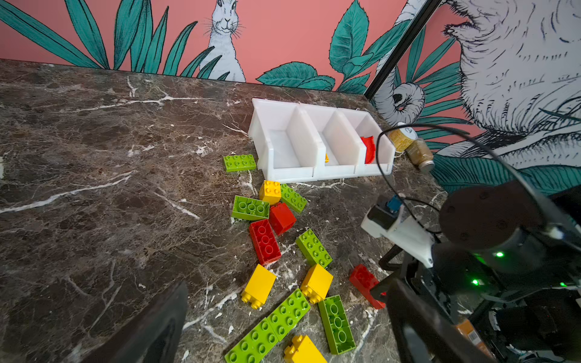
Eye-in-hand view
Question: Cropping away the upper part of the picture bit by bit, which of the green brick located at (336, 323) or the yellow brick located at (271, 187) is the last to remain?
Answer: The green brick

Question: Which direction, right or left, would the green brick located at (336, 323) travel in this view if relocated to the gripper's other side?
Answer: Left

